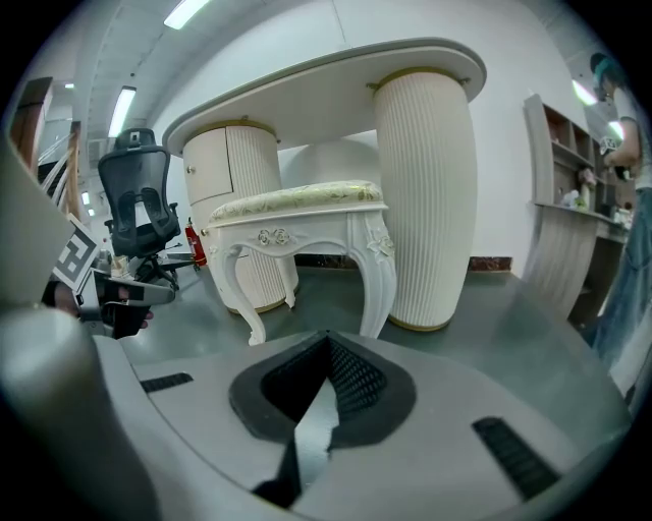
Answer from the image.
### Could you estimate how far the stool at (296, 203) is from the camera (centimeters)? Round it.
20 cm

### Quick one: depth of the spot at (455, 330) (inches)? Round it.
16 in

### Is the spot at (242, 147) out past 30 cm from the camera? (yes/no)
yes

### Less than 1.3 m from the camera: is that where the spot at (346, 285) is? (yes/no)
yes

